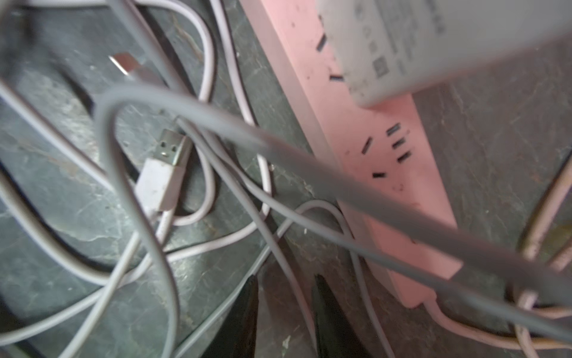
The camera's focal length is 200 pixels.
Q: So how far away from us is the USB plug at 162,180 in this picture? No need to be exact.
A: 0.08 m
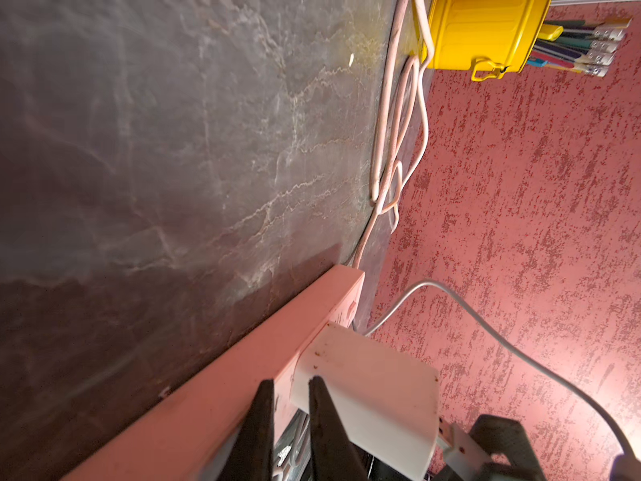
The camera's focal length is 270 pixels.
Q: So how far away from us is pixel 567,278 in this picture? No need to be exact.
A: 0.58 m
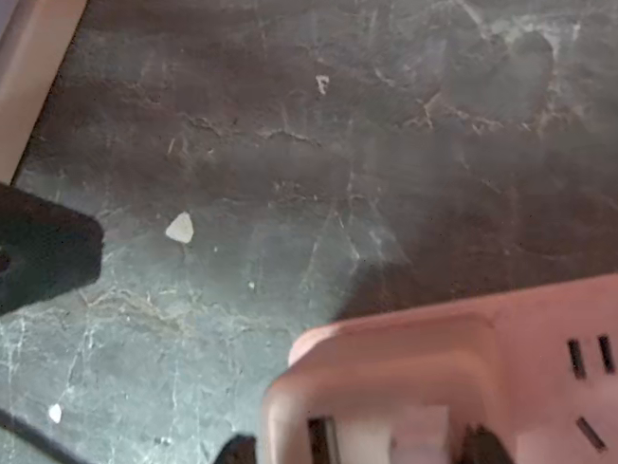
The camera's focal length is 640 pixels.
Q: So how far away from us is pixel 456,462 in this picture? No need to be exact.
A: 0.10 m
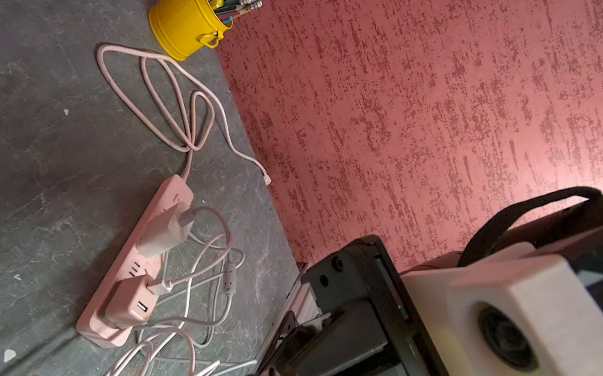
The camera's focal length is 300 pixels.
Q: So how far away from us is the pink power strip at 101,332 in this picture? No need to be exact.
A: 0.26 m
